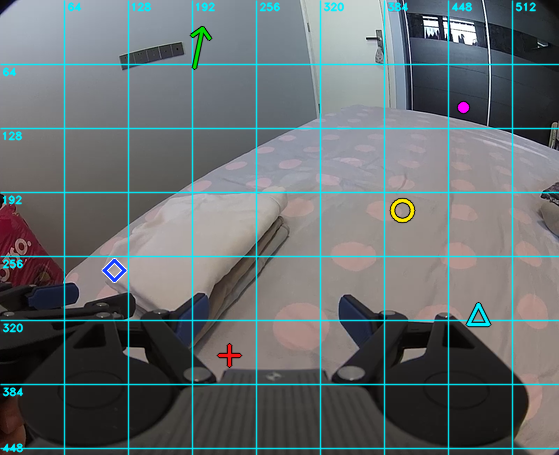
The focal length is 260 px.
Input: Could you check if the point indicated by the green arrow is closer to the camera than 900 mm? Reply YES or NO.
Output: NO.
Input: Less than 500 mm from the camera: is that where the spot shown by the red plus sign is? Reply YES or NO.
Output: YES.
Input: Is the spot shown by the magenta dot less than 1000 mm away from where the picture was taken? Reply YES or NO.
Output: NO.
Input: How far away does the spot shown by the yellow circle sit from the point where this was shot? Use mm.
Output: 495
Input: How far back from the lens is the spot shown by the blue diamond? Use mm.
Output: 371
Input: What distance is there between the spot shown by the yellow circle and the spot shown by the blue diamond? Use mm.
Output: 552
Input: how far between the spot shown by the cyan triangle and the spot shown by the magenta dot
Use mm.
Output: 2361
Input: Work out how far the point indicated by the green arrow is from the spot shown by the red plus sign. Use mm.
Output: 1882
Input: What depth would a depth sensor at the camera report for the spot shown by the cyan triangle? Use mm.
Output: 272
